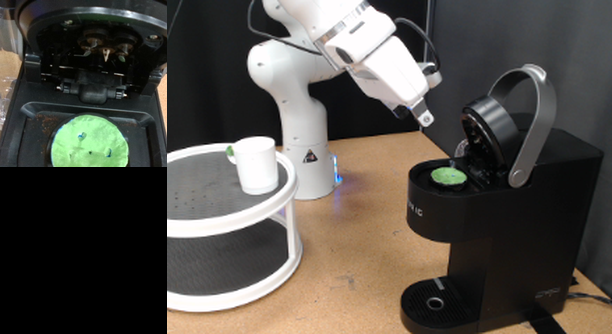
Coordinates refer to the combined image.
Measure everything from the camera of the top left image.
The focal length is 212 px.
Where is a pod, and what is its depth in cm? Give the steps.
Position in the image: (89, 144)
Edges: (49, 140), (126, 140)
Size in pixels = 126 - 49 = 77 px
True size ≈ 5.4 cm
Distance from the camera = focal length * true size / size in pixels = 212 * 5.4 / 77 = 14.9 cm
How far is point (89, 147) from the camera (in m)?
0.146
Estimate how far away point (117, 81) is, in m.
0.150
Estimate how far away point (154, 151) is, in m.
0.163
